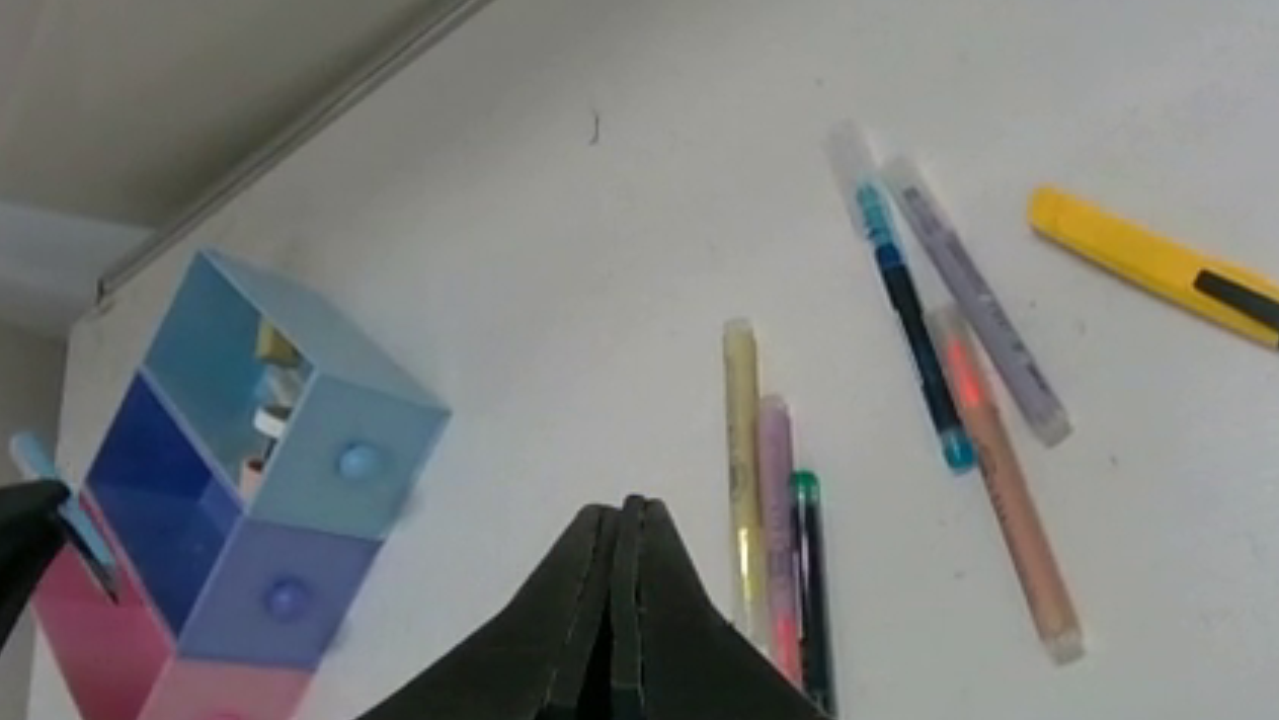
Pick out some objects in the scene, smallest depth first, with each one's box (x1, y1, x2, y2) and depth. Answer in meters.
- orange marker pen: [927, 304, 1085, 665]; 0.350 m
- green black pen: [790, 471, 835, 717]; 0.400 m
- pink marker pen: [756, 395, 802, 690]; 0.436 m
- blue pen: [826, 122, 975, 474]; 0.451 m
- yellow marker pen: [723, 319, 775, 650]; 0.459 m

